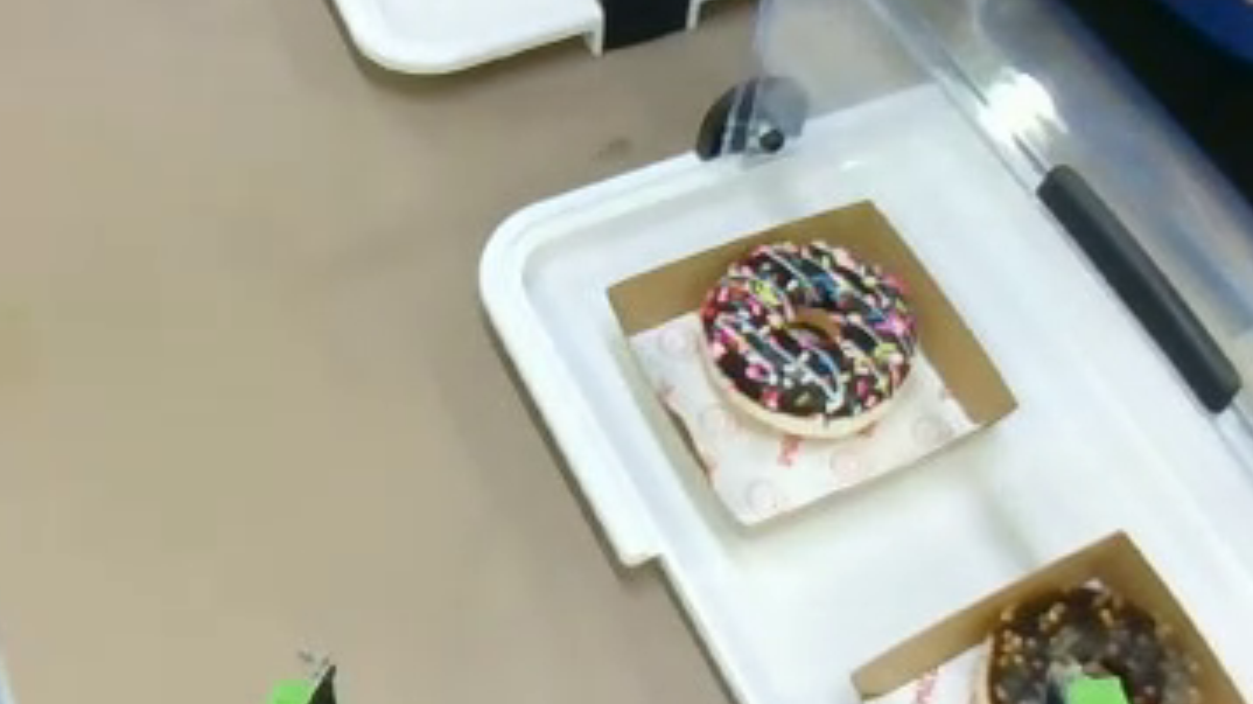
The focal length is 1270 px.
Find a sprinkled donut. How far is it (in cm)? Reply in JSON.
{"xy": [810, 330], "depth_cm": 54.0}
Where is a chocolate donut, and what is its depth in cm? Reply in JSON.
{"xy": [1090, 628], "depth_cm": 48.2}
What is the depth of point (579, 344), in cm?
56.1
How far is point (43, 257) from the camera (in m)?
0.576
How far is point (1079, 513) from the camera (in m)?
0.546
